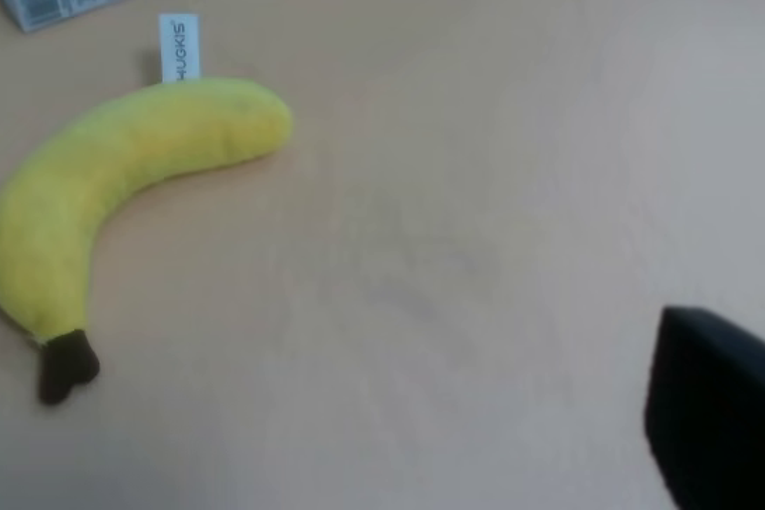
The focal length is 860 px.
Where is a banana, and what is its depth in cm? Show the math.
Pixel: (107, 189)
Endpoints: (14, 322), (214, 79)
Size in the image = sqrt((214 - 14)^2 + (322 - 79)^2) = 315 px
Real size ≈ 15.1 cm
Depth = focal length * real size / size in the image = 860 * 15.1 / 315 = 41.2 cm
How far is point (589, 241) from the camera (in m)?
0.436
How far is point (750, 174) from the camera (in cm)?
46.8
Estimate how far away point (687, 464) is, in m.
0.109
